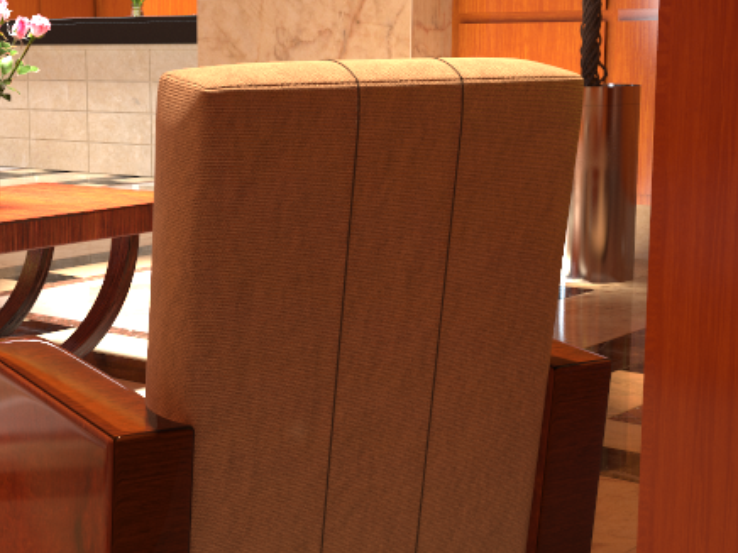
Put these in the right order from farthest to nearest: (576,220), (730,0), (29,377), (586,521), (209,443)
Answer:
(576,220), (586,521), (29,377), (209,443), (730,0)

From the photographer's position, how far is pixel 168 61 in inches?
414

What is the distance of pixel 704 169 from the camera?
49.6 inches

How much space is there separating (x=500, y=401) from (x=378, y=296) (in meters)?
0.26

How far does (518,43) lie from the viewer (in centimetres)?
704

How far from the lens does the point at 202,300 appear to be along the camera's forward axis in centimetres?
163

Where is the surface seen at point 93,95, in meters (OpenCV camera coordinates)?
(-2.03, -1.34, 10.98)

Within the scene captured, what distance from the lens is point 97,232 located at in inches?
159

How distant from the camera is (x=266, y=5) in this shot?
7457 mm

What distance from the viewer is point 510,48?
278 inches

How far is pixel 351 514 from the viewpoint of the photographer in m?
1.83

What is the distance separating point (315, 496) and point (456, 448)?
21 cm

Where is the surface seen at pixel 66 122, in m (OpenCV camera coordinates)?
(-2.28, -1.17, 11.19)

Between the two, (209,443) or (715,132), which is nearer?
(715,132)

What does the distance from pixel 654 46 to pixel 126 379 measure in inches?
128

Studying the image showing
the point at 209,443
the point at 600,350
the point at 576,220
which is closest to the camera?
the point at 209,443

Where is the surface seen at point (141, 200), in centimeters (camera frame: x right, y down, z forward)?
(-65, -22, 426)

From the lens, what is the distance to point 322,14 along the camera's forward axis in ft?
23.8

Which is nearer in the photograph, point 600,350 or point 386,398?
point 386,398

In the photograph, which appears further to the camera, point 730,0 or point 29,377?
point 29,377

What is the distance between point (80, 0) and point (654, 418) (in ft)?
50.6

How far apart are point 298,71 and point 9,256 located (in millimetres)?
5439

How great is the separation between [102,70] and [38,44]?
2.11 ft
